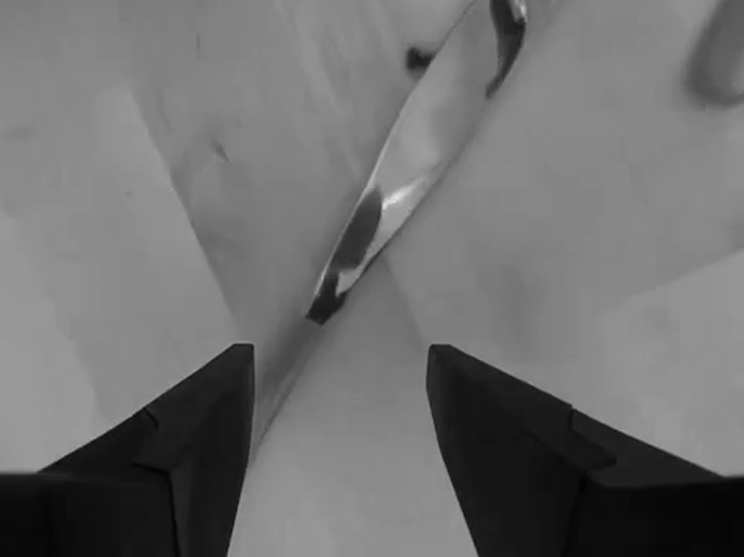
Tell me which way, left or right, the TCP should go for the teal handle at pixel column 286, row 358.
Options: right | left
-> left
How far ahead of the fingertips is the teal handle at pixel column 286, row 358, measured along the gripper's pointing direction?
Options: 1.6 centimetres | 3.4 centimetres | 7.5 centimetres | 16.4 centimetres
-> 3.4 centimetres
